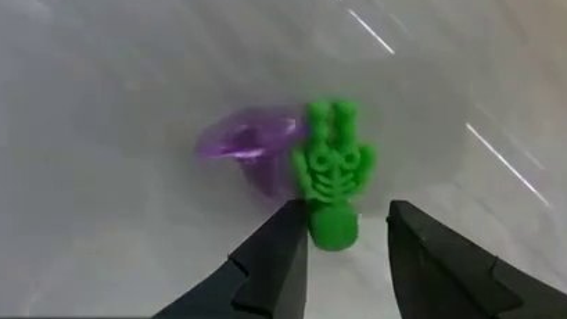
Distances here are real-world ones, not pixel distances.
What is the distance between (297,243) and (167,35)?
0.05 metres

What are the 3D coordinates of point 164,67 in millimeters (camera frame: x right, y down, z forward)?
(-25, -20, 97)

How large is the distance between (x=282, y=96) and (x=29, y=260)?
0.07 meters

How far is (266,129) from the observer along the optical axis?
0.330 ft

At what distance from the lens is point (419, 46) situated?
0.10m

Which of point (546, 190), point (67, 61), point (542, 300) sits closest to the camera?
point (542, 300)

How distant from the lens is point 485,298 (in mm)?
62

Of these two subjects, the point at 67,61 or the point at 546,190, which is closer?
the point at 67,61

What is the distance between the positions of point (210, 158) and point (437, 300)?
5.7cm

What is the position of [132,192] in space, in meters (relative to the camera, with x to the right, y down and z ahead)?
(-0.034, 0.007, 0.105)

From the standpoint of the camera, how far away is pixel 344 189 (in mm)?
99

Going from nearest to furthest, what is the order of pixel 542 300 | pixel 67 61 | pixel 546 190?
pixel 542 300 → pixel 67 61 → pixel 546 190

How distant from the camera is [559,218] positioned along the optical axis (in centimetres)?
11.8

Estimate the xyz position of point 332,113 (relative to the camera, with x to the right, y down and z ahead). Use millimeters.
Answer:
(11, -10, 97)

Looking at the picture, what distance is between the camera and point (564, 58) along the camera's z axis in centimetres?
10.4

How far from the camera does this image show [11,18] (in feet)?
0.30

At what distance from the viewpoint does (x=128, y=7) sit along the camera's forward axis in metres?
0.09

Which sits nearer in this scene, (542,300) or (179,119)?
(542,300)

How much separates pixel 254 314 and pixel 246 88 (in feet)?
0.18

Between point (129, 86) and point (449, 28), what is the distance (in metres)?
0.07

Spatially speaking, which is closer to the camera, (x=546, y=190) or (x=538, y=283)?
(x=538, y=283)

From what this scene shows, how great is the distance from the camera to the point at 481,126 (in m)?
0.11

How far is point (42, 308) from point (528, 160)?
0.412 ft
